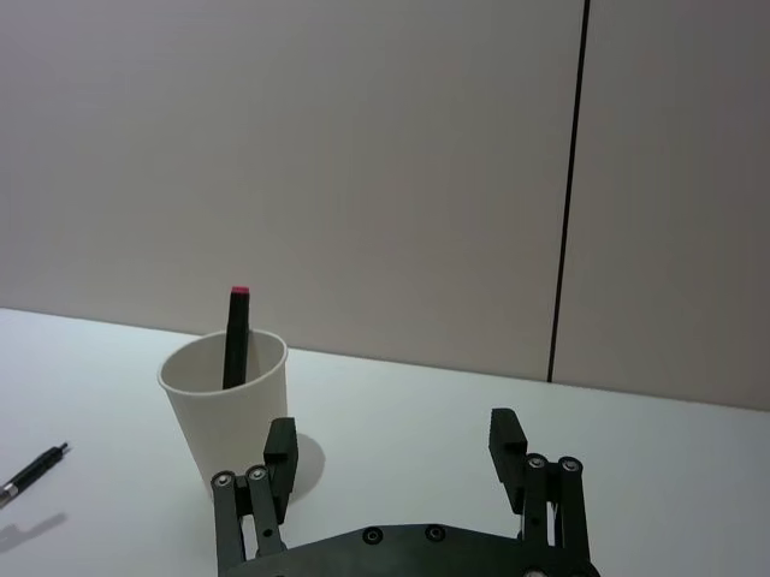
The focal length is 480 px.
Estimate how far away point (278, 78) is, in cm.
45.1
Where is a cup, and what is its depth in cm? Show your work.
Location: (227, 403)
Edges: (180, 425), (285, 379)
Size in the image = √((285 − 180)² + (425 − 379)²) = 115 px
Physical size ≈ 7.6 cm
Depth = focal length × physical size ÷ size in the image = 480 × 7.6 ÷ 115 = 31.7 cm
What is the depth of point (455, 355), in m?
0.512
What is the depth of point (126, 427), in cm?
45.0
